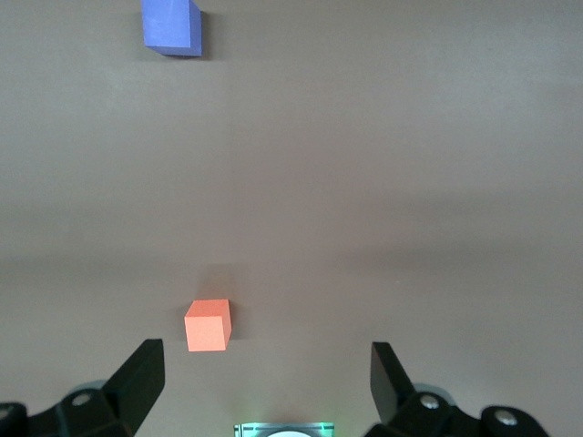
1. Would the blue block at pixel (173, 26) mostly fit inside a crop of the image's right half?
No.
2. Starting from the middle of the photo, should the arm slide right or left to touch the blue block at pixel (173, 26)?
Left.
